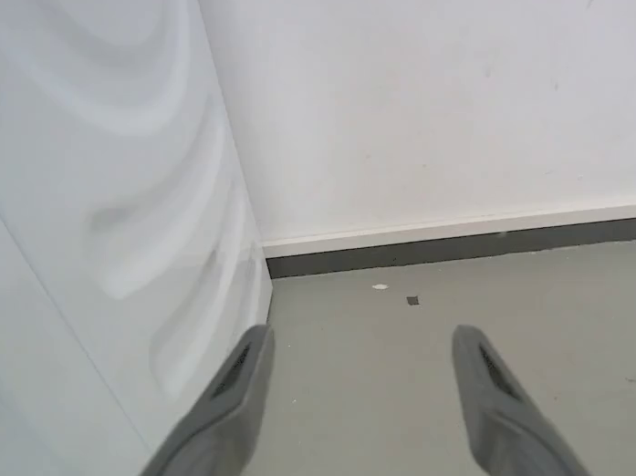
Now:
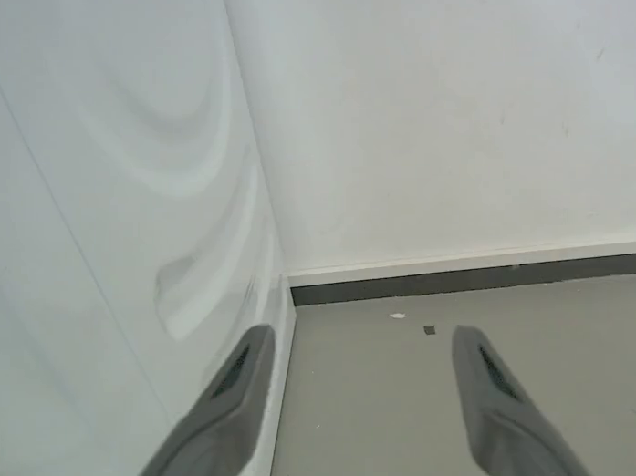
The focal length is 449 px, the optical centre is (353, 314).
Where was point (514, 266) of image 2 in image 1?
[501, 234]
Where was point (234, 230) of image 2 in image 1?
[195, 186]
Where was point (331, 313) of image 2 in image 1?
[310, 285]
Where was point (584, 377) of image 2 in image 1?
[575, 346]
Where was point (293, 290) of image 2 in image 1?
[268, 261]
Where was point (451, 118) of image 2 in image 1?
[433, 70]
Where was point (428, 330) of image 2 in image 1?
[412, 301]
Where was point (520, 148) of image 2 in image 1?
[507, 104]
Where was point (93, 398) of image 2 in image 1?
out of view
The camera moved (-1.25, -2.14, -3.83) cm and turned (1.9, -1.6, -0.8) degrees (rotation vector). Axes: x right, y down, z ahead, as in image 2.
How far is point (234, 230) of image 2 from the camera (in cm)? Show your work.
In image 1: (195, 186)
Lens distortion: small
Corrected for the turn = (195, 186) rotated by (-1.9, 1.6, 0.8) degrees = (212, 201)
Shift in y = 201 - 230 = -29 px
Pixels from centre = 201 - 314 = -113 px
Depth = (focal length * move down - pixels from centre * move ahead) / shift = (449 * (-2.14) - (-113) * (-3.83)) / (-29) = (-960.86 - 432.79) / (-29) = -1393.65 / (-29) = 48.1 cm
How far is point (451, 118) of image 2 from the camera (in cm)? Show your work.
In image 1: (433, 70)
Lens distortion: small
Corrected for the turn = (433, 70) rotated by (-1.9, 1.6, 0.8) degrees = (448, 89)
Shift in y = 89 - 118 = -29 px
Pixels from centre = 89 - 314 = -225 px
Depth = (focal length * move down - pixels from centre * move ahead) / shift = (449 * (-2.14) - (-225) * (-3.83)) / (-29) = (-960.86 - 861.75) / (-29) = -1822.61 / (-29) = 62.8 cm
